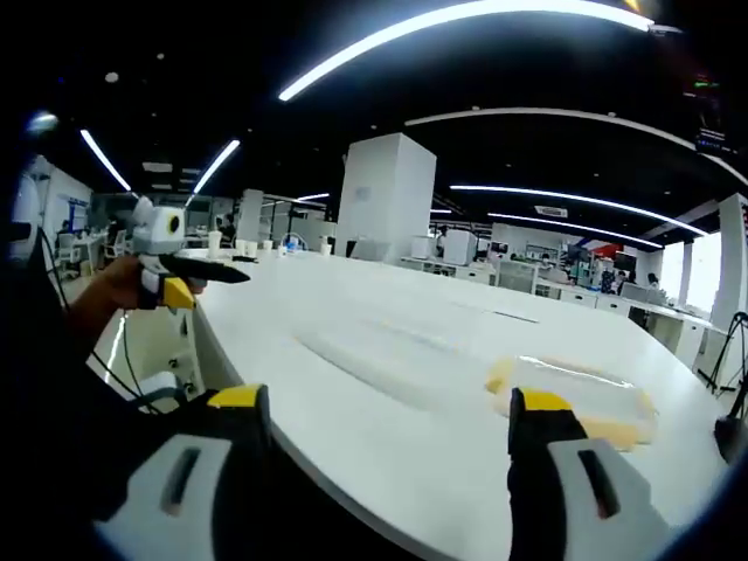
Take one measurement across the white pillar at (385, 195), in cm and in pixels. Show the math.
Actual size: about 143.0 cm
Endpoints: (342, 190), (430, 202)
Apparent size = sqrt((430 - 342)^2 + (202 - 190)^2) = 89 px
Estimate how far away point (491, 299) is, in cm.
76.1
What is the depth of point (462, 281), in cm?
116.8
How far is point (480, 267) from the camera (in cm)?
256.8
